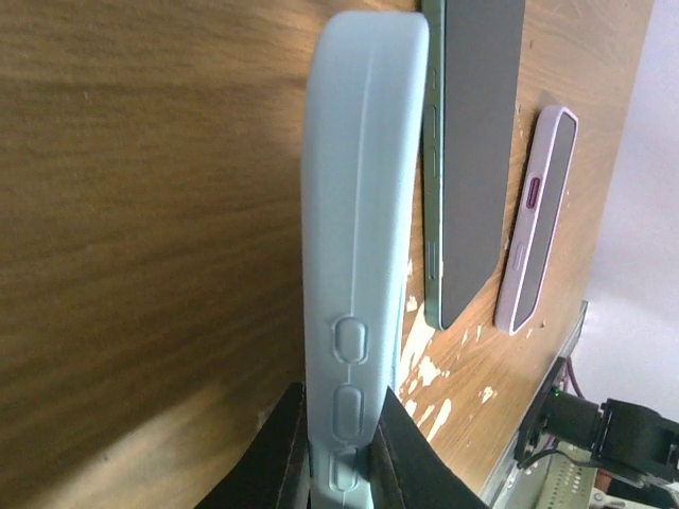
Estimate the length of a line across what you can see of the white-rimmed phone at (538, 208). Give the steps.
Physical size: about 14.5 cm
Edges: (512, 333), (561, 107)
Size in the image = sqrt((561 - 512)^2 + (333 - 107)^2) = 231 px
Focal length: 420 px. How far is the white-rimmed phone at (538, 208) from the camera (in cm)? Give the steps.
Depth = focal length * physical size / size in the image = 420 * 14.5 / 231 = 26.4 cm
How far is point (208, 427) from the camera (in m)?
0.101
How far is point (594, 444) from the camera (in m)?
0.509
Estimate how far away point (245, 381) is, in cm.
10.7
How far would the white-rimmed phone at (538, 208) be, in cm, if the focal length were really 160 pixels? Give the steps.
Depth = focal length * physical size / size in the image = 160 * 14.5 / 231 = 10.0 cm
